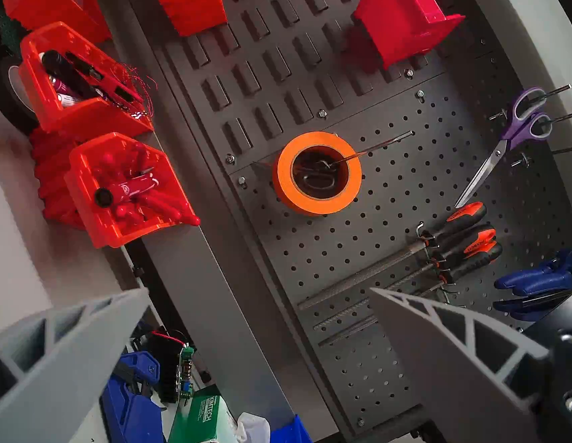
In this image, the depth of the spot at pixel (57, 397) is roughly 6.5 centimeters.
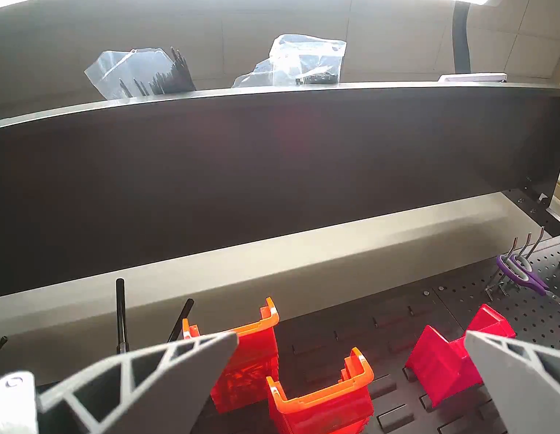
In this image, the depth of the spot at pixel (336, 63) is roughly 53.5 centimeters.
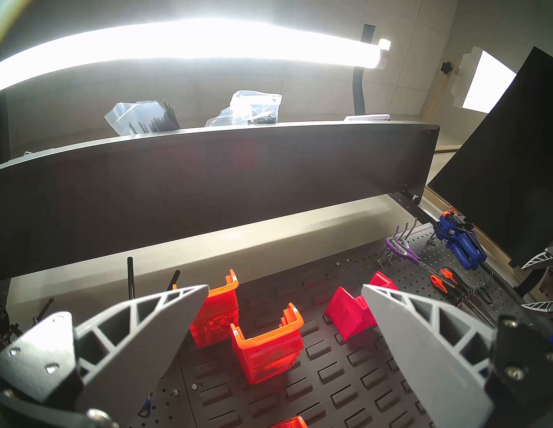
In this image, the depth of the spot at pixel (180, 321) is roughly 9.1 centimeters.
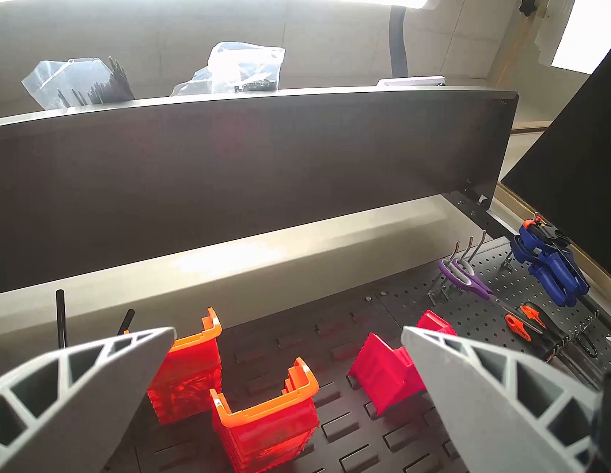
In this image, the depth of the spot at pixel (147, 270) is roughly 76.5 centimeters.
